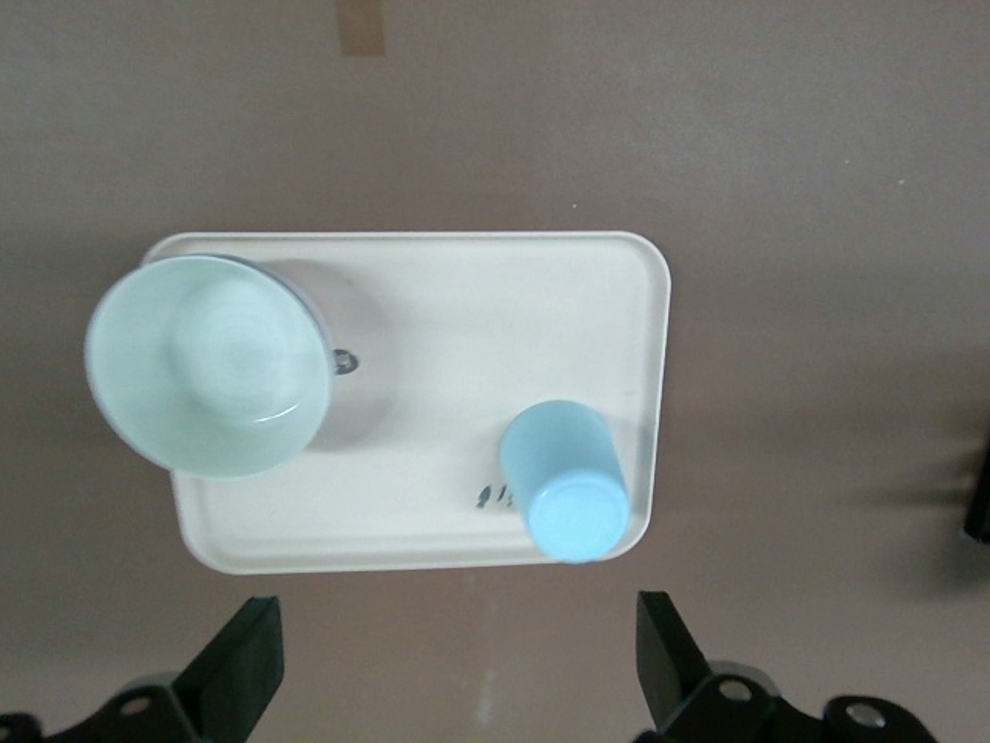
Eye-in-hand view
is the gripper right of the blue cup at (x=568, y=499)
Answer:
no
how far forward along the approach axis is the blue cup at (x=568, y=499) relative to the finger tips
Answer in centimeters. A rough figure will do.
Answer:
I'd say 14 centimeters.
